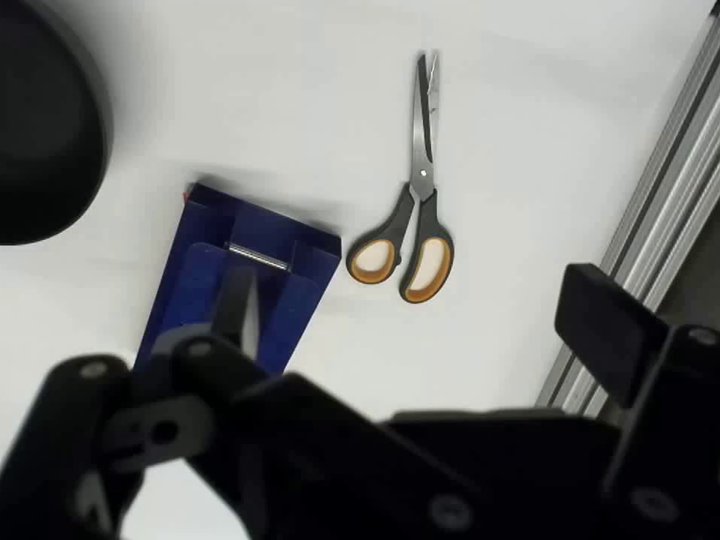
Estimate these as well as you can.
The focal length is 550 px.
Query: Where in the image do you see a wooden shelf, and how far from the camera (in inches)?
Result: not visible
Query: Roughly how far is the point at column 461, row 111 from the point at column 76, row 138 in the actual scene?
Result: 11.3 in
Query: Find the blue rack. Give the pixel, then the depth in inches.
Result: column 193, row 285, 17.1 in
